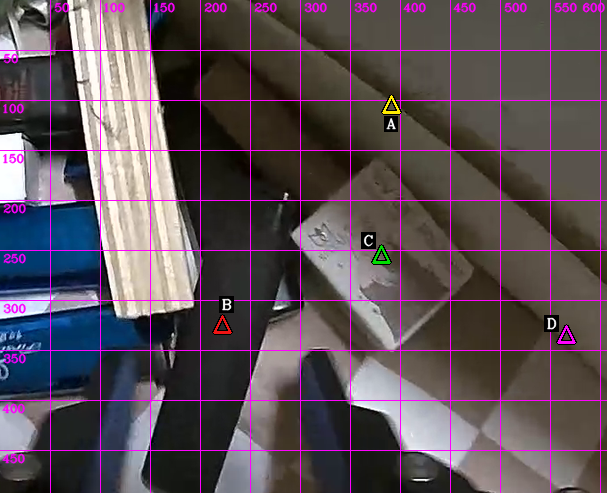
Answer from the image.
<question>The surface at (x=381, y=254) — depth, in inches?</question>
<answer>5.3</answer>
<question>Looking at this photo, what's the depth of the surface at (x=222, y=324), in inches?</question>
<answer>5.0</answer>
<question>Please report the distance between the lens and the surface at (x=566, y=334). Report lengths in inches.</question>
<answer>5.6</answer>
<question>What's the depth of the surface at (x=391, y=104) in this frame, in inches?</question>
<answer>4.5</answer>
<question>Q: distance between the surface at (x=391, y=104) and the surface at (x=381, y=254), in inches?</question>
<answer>1.5</answer>
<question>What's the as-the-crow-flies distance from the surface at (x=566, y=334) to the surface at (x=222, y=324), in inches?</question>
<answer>3.8</answer>
